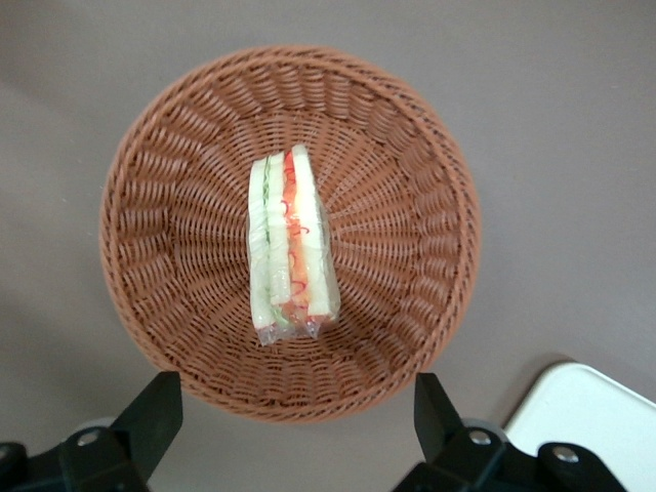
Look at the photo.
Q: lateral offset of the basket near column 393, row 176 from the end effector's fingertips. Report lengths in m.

right: 0.066m

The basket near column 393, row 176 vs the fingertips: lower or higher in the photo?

higher

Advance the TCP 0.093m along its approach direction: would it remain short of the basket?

yes

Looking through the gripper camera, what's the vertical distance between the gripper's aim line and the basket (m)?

up: 0.085m

